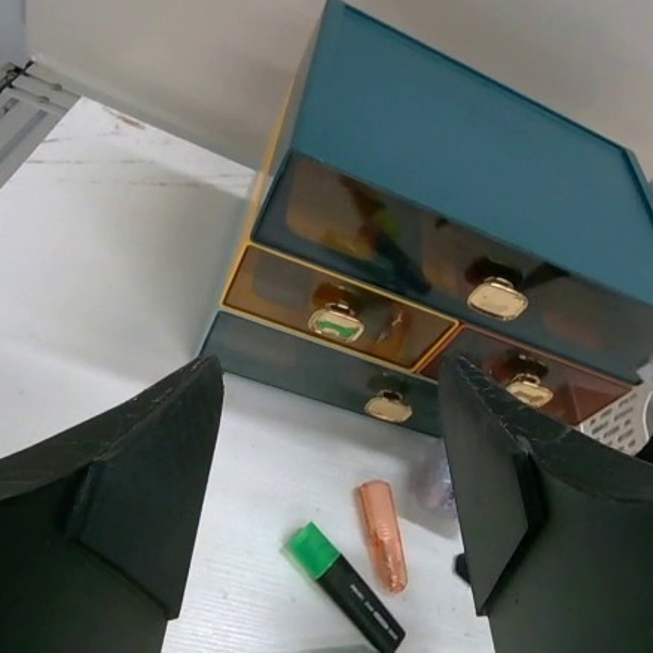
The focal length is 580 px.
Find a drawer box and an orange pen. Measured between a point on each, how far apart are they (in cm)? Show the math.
Drawer box: at (258, 351), depth ~ 46.2 cm
Orange pen: at (377, 503), depth ~ 46.4 cm
Offset across the image ~ 15.4 cm
Depth offset = 46.4 - 46.2 = 0.2 cm
Distance = sqrt(offset across the image**2 + depth offset**2) = sqrt(15.4**2 + 0.2**2) = 15.4 cm
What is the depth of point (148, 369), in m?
0.464
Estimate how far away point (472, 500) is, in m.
0.107
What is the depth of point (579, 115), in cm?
62.3
